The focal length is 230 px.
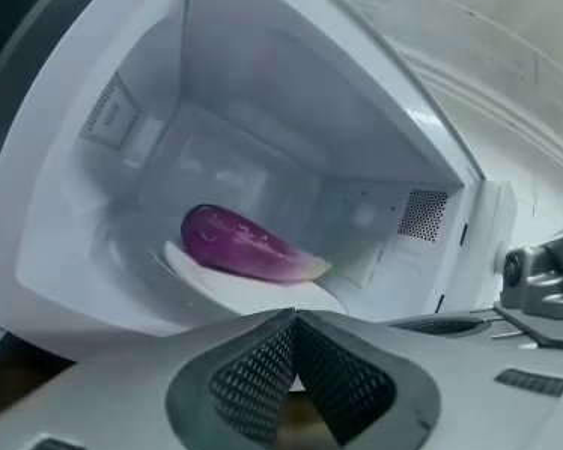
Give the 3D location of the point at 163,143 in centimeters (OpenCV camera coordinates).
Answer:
(-17.1, -11.2, 29.4)

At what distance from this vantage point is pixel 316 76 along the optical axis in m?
0.139

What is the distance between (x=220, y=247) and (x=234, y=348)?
9.7cm

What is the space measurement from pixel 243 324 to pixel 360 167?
256 millimetres

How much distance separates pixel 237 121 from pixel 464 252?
1.102ft

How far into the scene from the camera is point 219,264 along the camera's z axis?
167mm

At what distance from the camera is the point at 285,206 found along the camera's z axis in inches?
15.22

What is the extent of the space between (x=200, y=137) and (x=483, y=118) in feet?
9.394

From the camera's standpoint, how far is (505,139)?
6.017ft

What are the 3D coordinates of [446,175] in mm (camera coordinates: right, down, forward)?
(158, -44, 182)

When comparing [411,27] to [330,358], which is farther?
[411,27]

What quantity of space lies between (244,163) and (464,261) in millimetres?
323

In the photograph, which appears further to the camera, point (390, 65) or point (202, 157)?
point (202, 157)

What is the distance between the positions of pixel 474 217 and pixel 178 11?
1.025ft

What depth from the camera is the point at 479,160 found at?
1.896 m

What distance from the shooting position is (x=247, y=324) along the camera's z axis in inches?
3.69

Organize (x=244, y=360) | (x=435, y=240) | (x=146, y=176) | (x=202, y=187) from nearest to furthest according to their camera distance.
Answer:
(x=244, y=360) → (x=435, y=240) → (x=146, y=176) → (x=202, y=187)

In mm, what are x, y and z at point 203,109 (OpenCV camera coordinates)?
(-116, -165, 297)

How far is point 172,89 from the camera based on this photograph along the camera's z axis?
0.725 ft

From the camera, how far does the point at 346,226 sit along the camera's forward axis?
308 millimetres

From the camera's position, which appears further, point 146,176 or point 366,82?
point 146,176

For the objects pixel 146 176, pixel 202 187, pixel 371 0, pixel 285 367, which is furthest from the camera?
pixel 371 0

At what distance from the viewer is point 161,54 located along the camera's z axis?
0.135 metres
